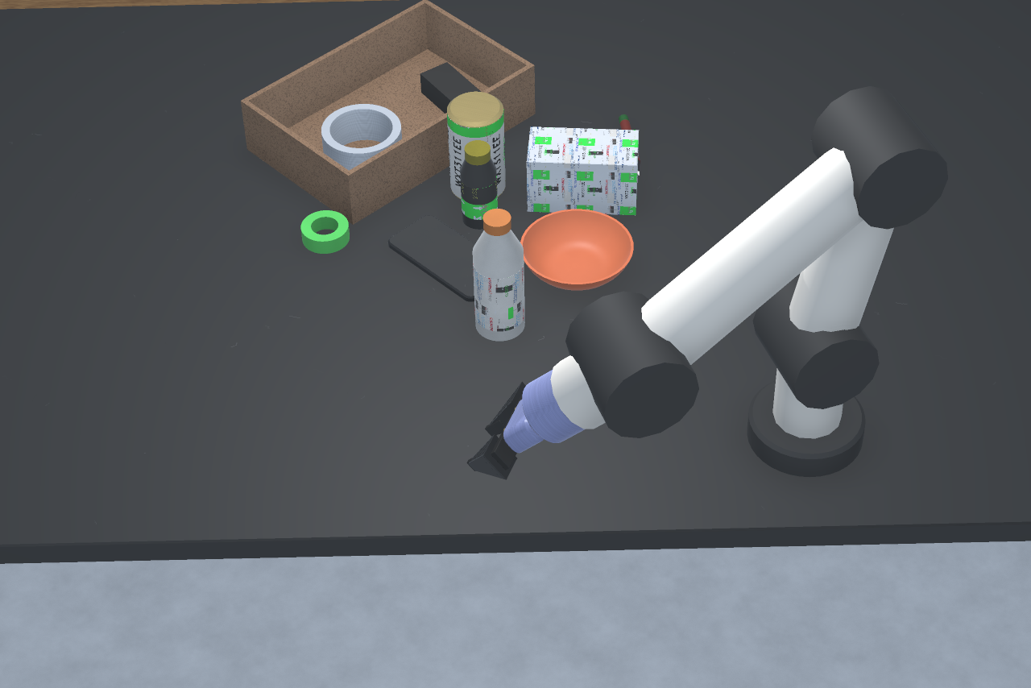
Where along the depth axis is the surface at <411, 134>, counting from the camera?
Maybe 2.49 m.

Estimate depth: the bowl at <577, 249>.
2.44 m or so.

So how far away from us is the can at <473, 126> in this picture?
2.43 m.

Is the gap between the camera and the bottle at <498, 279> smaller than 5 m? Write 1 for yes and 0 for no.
1

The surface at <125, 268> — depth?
Its depth is about 2.44 m.

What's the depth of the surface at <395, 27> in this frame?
Somewhere near 2.67 m.

